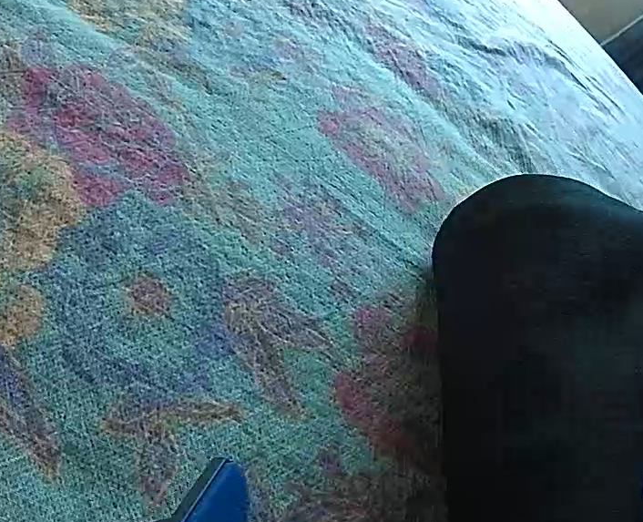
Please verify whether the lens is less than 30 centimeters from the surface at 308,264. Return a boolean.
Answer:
True
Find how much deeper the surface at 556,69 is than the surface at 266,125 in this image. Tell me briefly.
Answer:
It's 51.0 centimeters farther away.
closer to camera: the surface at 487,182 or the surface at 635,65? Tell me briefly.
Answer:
The nearer one is the surface at 487,182.
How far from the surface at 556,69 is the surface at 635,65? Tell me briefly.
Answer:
I get 268.0 centimeters.
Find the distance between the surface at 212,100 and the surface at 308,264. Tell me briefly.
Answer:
Best guess: 8.0 centimeters.
